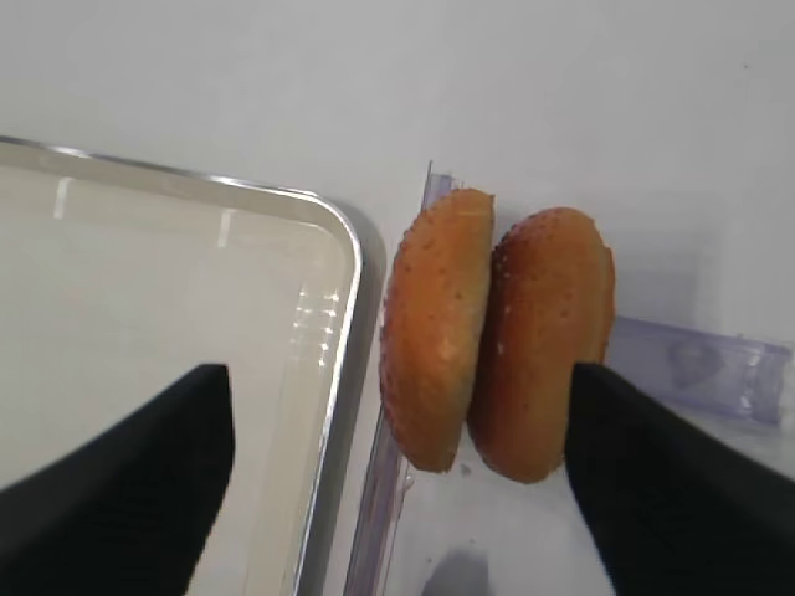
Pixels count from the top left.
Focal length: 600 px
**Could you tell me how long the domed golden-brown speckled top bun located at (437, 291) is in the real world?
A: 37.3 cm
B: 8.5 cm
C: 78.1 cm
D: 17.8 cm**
B

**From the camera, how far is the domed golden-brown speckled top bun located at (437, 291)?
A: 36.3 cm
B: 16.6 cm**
B

